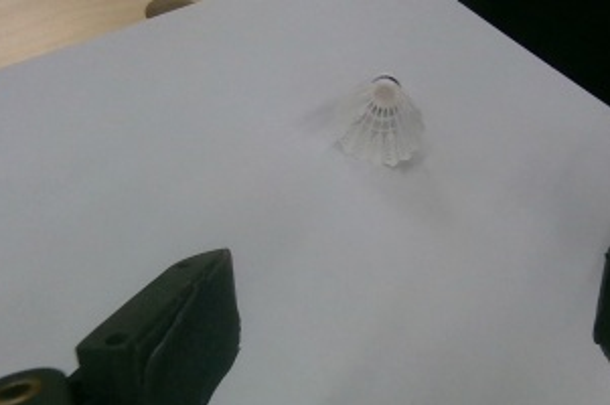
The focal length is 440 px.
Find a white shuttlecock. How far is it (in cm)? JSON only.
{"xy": [379, 116], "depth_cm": 35.0}
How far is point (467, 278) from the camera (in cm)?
30.0
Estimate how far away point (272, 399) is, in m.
0.229
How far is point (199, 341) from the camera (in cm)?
7.9
